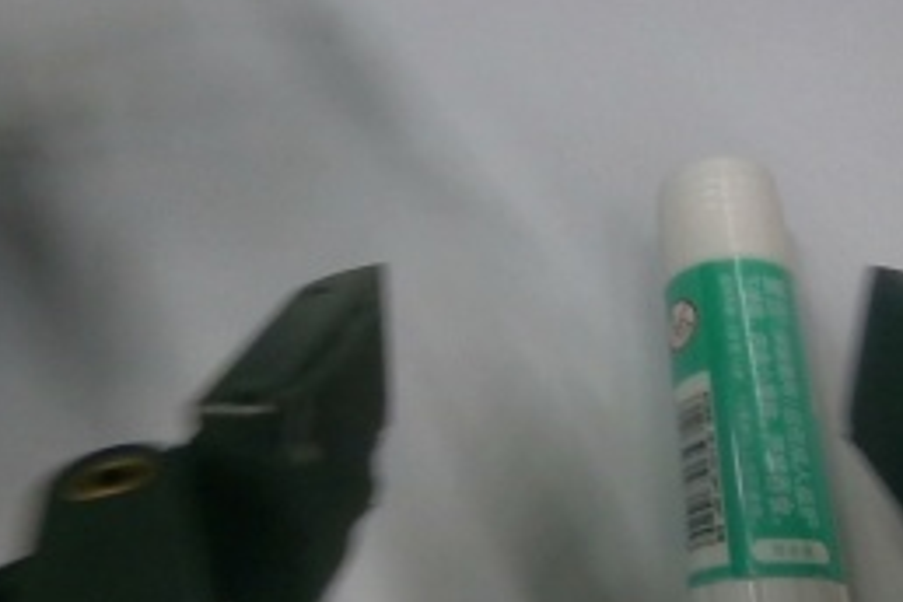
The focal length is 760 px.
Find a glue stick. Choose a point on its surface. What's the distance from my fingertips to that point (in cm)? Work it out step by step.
Where the fingertips would meet: pixel (605, 323), depth: about 11.2 cm
Glue stick: pixel (750, 453), depth: about 12.4 cm
Forward = object depth - fingertip depth = 12.4 - 11.2 = 1.2 cm
Right of the fingertips: about 2.5 cm
Down from the fingertips: about 2.2 cm
Total distance = sqrt(forward^2 + right^2 + down^2) = sqrt(1.2^2 + 2.5^2 + 2.2^2) = 3.5 cm
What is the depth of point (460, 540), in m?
0.142
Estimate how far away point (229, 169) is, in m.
0.191
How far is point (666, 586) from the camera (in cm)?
13.7
